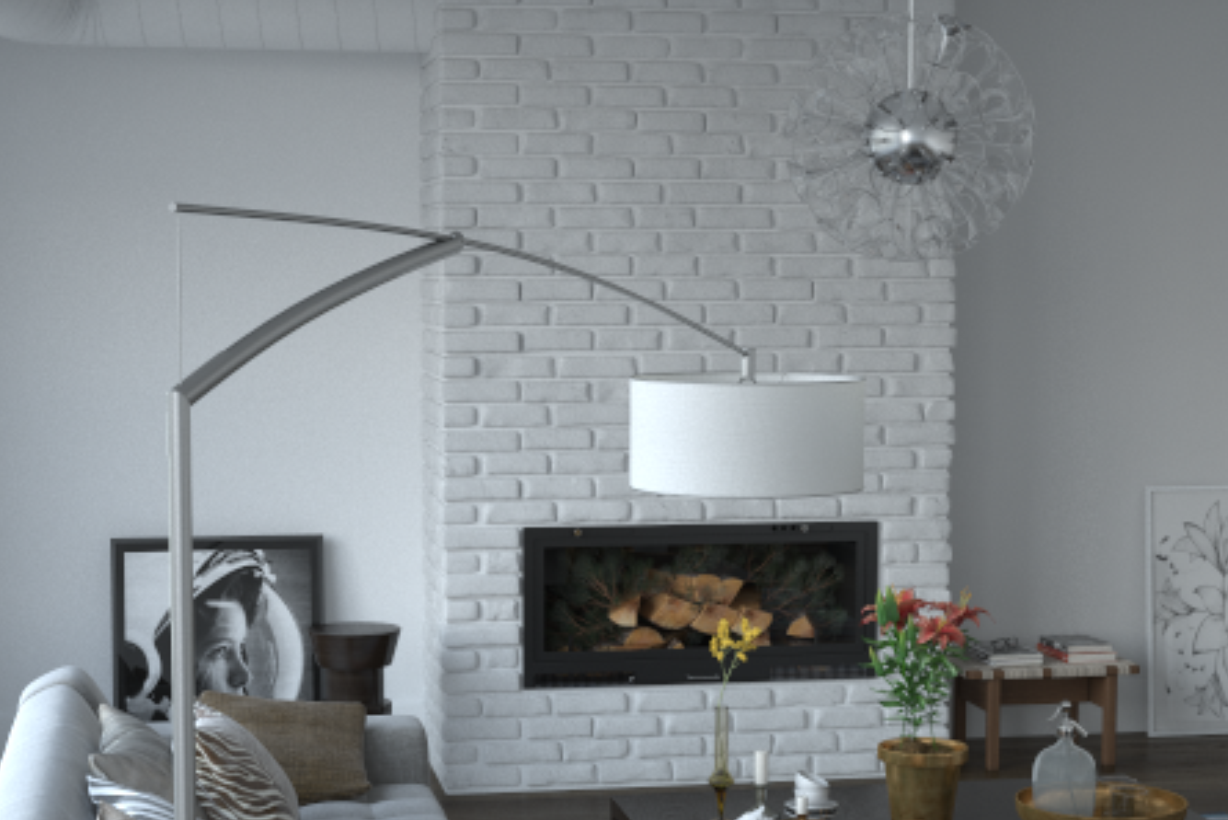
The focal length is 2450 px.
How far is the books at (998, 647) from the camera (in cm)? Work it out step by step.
Edge pixels: (960, 657), (1042, 657)
True span ≈ 27.6 cm
Apparent span = 1042 - 960 = 82 px
Distance from the camera = focal length · true span / apparent span = 2450 · 27.6 / 82 = 824.6 cm
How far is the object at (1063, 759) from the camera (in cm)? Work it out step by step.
Edge pixels: (1070, 701), (1061, 815)
True span ≈ 25.6 cm
Apparent span = √((1070 - 1061)² + (815 - 701)²) = 114 px
Distance from the camera = focal length · true span / apparent span = 2450 · 25.6 / 114 = 550.2 cm
